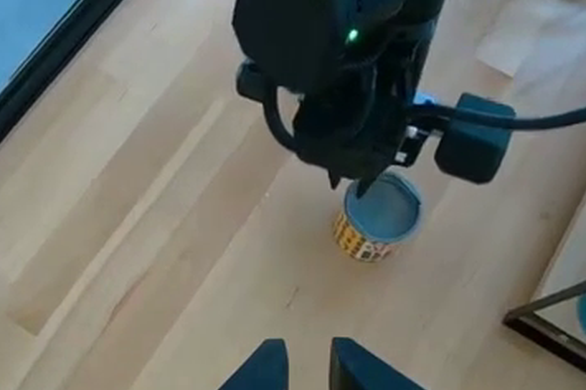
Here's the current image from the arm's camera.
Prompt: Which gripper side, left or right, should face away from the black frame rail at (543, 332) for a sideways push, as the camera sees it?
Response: left

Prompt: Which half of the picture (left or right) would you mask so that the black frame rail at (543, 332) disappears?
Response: right

